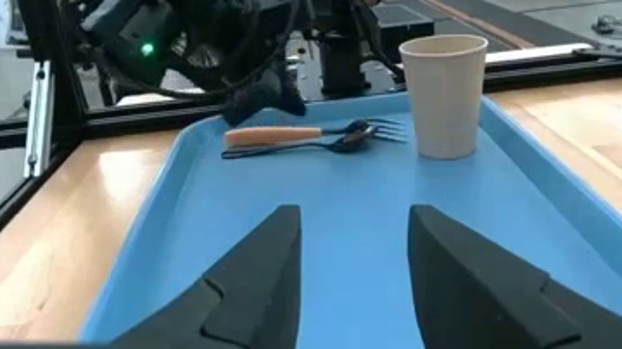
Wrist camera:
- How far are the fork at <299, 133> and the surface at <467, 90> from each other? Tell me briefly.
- approx 19.0 cm
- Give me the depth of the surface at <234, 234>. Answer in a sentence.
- It's about 45.7 cm away.
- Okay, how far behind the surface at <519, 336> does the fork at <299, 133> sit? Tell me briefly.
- Looks like 54.3 cm.
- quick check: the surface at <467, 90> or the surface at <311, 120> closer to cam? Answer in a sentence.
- That's the surface at <467, 90>.
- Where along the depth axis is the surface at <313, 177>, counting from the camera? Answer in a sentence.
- I'd estimate 53.7 cm.
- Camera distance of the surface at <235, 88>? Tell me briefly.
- 53.5 cm, roughly.
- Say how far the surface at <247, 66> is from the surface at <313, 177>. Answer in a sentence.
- I'd say 12.4 cm.
